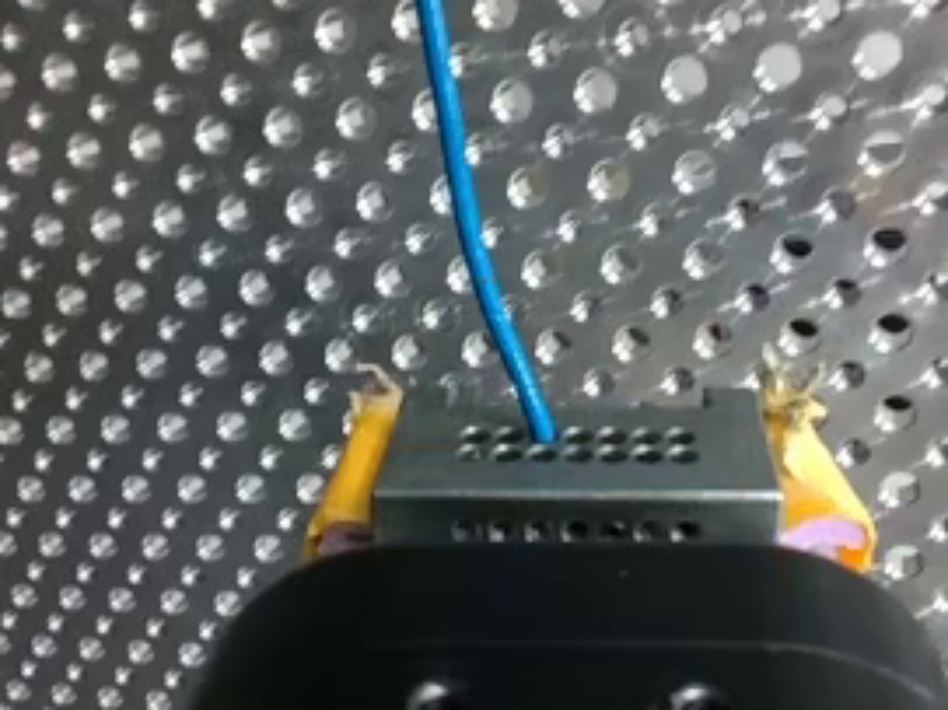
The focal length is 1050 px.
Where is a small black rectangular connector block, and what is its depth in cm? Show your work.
Location: (655, 473)
Opposite edges: (386, 465), (771, 465)
Size in pixels = 771 - 386 = 385 px
Physical size ≈ 4.0 cm
Depth = focal length × physical size / size in pixels = 1050 × 4.0 / 385 = 10.9 cm
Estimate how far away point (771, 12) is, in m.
0.217
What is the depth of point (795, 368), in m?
0.245
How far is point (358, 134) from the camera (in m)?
0.254
